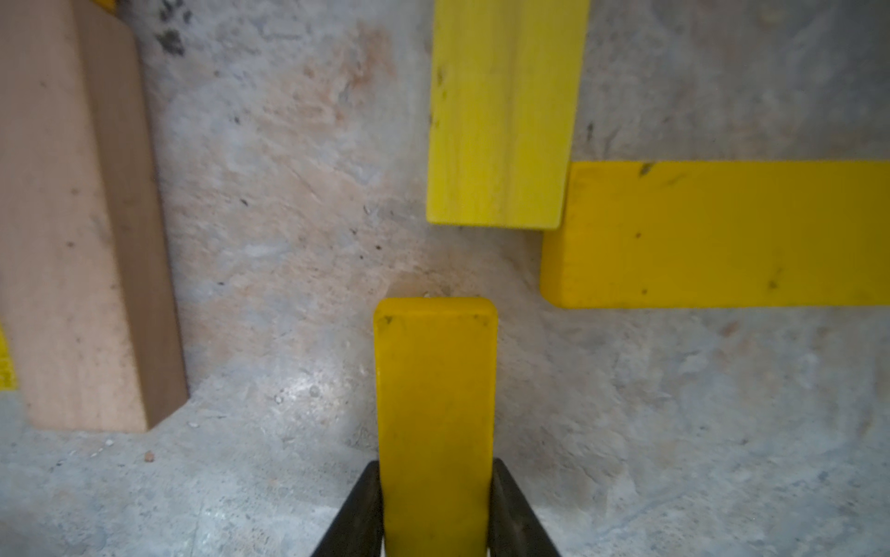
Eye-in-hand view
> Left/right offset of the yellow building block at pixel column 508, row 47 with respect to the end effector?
right: 14 millimeters
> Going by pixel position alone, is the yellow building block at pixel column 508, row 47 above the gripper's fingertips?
yep
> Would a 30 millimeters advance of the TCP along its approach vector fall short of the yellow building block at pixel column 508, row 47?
nope
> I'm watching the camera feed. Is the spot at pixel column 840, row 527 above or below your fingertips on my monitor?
below
